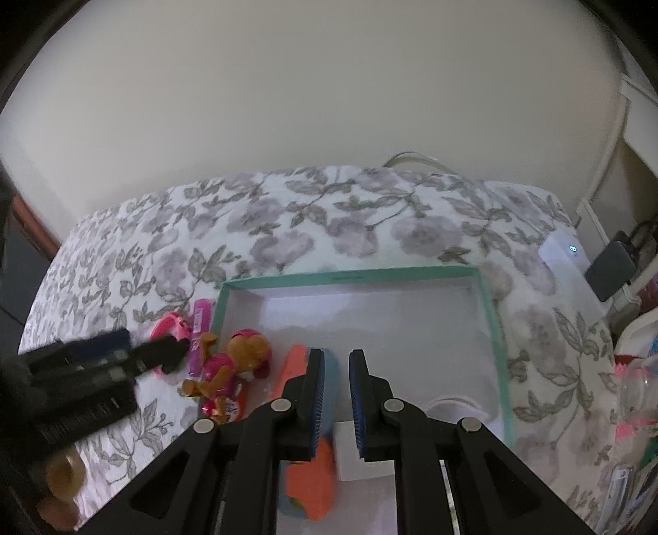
Distance of the pink cap @ (262, 371) relative to the red tube @ (230, 407)? Answer in centimeters. Return JSON.
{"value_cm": 3.8}
ok so the white plug block @ (345, 448) and the orange toy @ (296, 366), which one is further away from the camera in this shot
Return JSON.
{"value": "orange toy"}
Of the pink cap @ (262, 371) and the teal-rimmed white box @ (350, 275), which lies nearer to the camera? Return JSON.
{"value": "pink cap"}
Give me the direct distance from the teal-rimmed white box @ (350, 275) to the orange toy @ (296, 366). Answer in centimeters. Return JSON.
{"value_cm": 8.5}
Going by depth from the camera, is the spot at pixel (479, 156) the nearer one relative to the red tube @ (230, 407)? Return JSON.
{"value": false}
Give me the range from the camera to the spot at pixel (395, 257). Answer in centimeters. Return JSON.
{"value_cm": 24.4}
For the spot at pixel (478, 295) and the spot at pixel (328, 497), which is farther from the camera? Return JSON.
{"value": "spot at pixel (478, 295)"}
Not the pixel distance, the real one: how far is the white plug block @ (345, 448) from the spot at pixel (479, 156)? Answer in centimeters. Return JSON.
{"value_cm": 40.5}
